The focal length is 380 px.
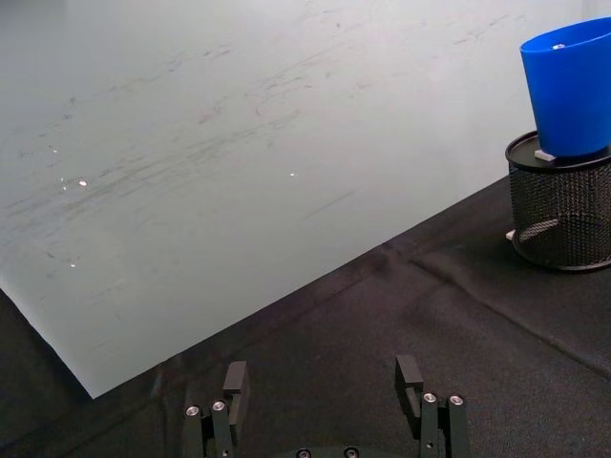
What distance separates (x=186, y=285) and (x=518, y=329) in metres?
0.570

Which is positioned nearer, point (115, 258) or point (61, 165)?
point (61, 165)

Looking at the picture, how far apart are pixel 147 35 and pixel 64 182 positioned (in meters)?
0.262

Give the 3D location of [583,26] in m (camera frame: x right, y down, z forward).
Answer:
(0.194, -0.138, 0.261)

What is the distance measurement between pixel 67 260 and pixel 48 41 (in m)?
0.335

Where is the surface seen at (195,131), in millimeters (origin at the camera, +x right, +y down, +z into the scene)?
(-187, -154, 628)

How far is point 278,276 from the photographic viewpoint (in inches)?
29.82

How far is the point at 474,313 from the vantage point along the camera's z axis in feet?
1.010

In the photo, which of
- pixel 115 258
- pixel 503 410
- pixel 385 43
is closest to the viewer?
pixel 503 410

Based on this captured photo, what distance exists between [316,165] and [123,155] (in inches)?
13.12

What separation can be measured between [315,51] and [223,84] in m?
0.172

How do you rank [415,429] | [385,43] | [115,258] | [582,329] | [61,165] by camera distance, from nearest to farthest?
1. [415,429]
2. [582,329]
3. [61,165]
4. [115,258]
5. [385,43]

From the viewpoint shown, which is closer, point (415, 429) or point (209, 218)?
point (415, 429)

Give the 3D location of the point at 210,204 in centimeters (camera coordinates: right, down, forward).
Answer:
(-17.2, -3.3, 67.1)

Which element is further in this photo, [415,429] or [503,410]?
[503,410]

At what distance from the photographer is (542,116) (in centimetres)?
27.2

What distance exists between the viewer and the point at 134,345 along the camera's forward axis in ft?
2.292

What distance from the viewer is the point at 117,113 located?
0.583 meters

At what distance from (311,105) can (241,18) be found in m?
0.181

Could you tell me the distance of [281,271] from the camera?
75.7cm

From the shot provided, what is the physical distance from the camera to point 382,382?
0.283 meters

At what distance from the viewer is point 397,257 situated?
16.47 inches

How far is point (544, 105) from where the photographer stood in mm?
265
